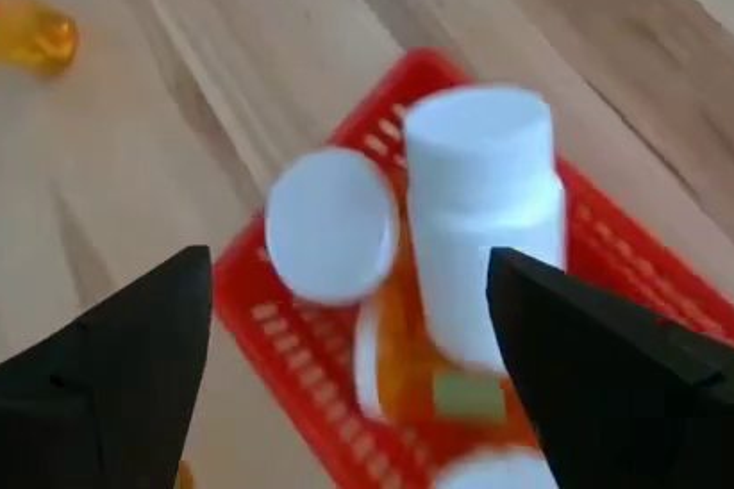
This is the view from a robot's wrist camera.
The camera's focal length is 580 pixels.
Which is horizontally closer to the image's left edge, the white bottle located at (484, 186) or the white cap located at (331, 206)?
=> The white cap
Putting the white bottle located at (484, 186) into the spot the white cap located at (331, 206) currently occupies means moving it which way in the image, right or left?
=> Left
